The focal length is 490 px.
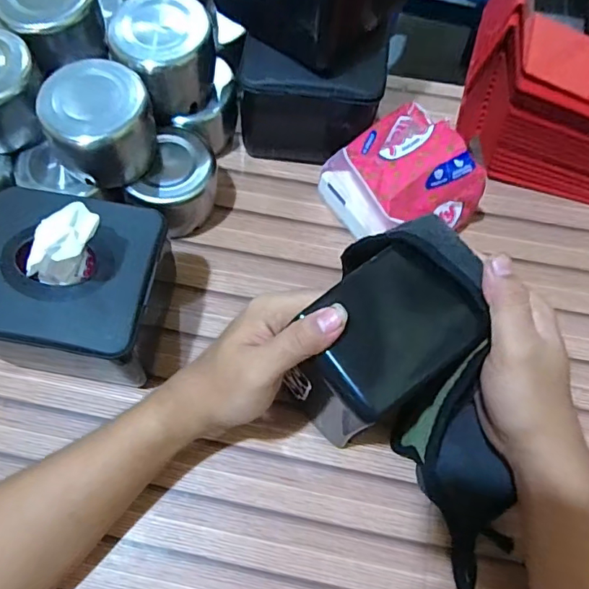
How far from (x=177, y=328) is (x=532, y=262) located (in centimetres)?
31.8

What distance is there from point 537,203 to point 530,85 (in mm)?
124

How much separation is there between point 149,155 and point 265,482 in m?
0.277

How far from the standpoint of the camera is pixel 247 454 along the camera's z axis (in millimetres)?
363

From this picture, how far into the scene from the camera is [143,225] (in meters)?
0.346

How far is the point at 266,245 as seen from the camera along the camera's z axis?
45.3cm

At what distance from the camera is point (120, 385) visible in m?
0.376

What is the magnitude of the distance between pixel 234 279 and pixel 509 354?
23.1 cm

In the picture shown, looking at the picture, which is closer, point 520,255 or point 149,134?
point 149,134

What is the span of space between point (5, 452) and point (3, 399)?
4.4 cm

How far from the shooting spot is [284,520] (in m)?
0.342

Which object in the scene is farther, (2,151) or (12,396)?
(2,151)

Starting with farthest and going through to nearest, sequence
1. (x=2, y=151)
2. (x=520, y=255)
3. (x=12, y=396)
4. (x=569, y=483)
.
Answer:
(x=520, y=255), (x=2, y=151), (x=12, y=396), (x=569, y=483)

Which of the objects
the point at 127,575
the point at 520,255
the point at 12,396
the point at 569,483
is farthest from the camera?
the point at 520,255

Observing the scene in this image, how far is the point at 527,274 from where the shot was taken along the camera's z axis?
0.461 metres

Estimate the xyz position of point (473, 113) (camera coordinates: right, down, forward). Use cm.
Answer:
(14.2, -14.1, 44.7)

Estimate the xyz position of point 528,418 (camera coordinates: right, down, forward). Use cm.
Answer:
(13.4, 7.4, 28.8)

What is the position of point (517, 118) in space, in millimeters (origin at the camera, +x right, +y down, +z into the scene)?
(175, -135, 442)

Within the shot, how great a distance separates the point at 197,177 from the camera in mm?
415

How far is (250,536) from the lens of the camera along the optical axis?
0.334 m

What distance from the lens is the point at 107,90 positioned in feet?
1.251

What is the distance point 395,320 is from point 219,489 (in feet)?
0.595
